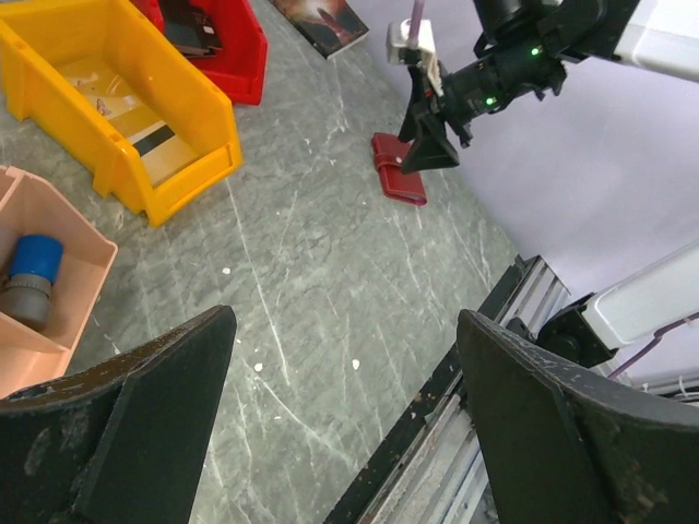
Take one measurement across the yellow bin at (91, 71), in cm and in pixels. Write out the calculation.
True span ≈ 12.8 cm
Opposite edges: (62, 144), (165, 39)
Apparent span = √((165 - 62)² + (144 - 39)²) = 147 px
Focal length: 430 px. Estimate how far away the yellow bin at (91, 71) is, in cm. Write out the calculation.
Distance from the camera = focal length · true span / apparent span = 430 · 12.8 / 147 = 37.4 cm
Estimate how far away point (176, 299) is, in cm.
36.4
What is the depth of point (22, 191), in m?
0.261
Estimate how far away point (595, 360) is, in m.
0.453
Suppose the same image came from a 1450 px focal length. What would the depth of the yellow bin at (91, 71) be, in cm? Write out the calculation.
Distance from the camera = focal length · true span / apparent span = 1450 · 12.8 / 147 = 126.3 cm
